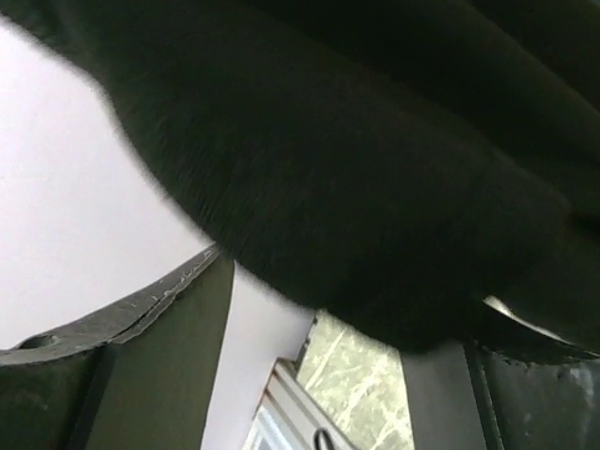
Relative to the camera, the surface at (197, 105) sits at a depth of 2.8 in.
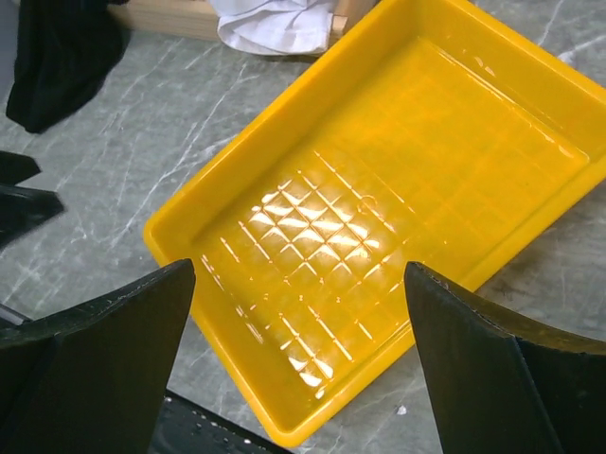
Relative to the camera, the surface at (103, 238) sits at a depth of 17.9 in.
